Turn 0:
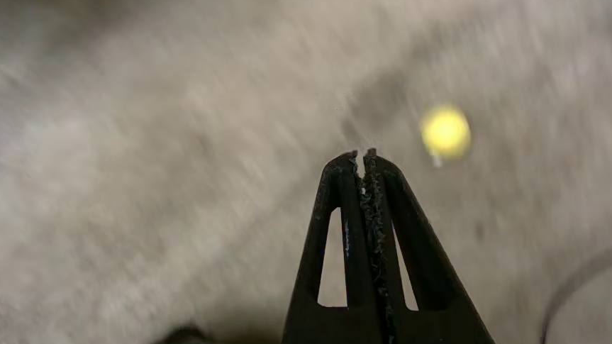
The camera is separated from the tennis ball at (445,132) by 0.604 m.
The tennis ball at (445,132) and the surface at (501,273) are 0.225 m apart.
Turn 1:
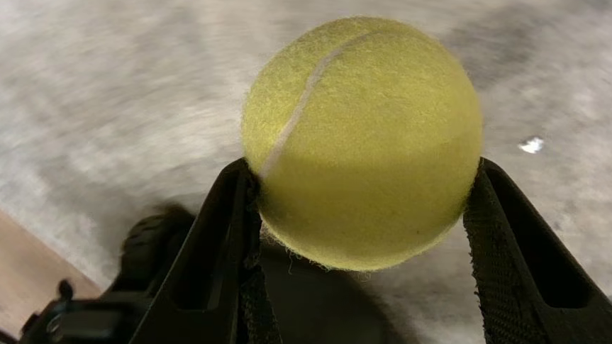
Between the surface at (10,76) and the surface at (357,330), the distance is 0.561 m.
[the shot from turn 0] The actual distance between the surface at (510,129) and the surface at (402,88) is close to 0.163 m.
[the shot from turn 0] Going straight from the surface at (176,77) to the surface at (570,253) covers 0.640 m.
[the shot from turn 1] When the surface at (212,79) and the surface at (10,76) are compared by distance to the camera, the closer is the surface at (212,79).
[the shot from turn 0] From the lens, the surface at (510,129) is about 0.641 m away.
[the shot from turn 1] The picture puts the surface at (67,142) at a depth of 0.649 m.
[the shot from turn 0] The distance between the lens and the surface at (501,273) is 0.651 m.
